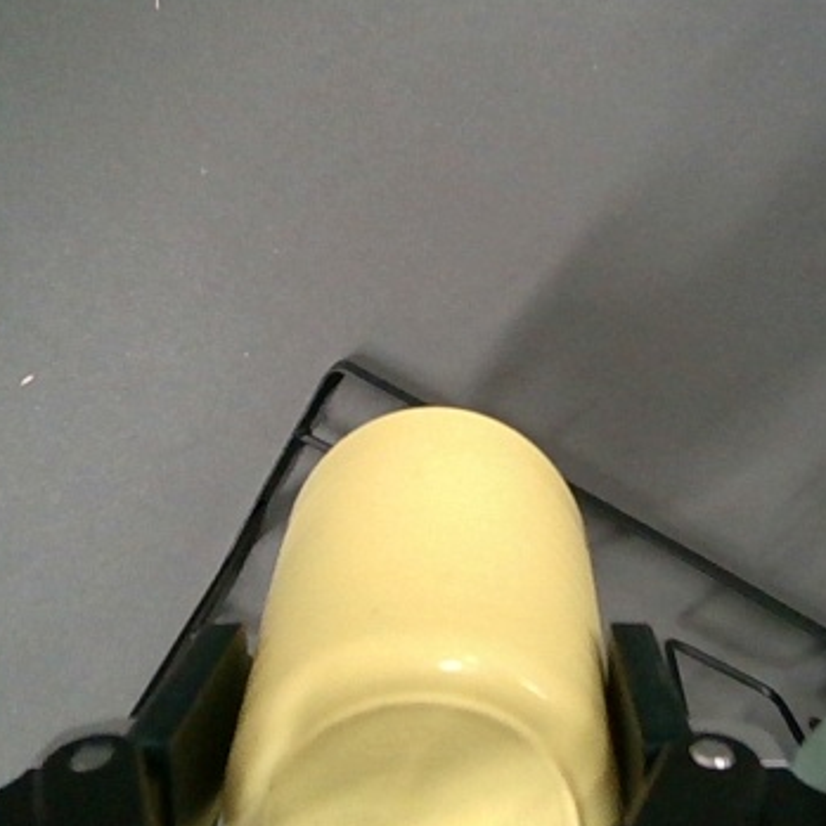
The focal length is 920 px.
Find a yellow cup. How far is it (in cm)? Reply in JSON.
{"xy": [422, 756], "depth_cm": 12.5}
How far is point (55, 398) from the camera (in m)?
0.298
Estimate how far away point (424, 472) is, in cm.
17.7
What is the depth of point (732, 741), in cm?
11.6
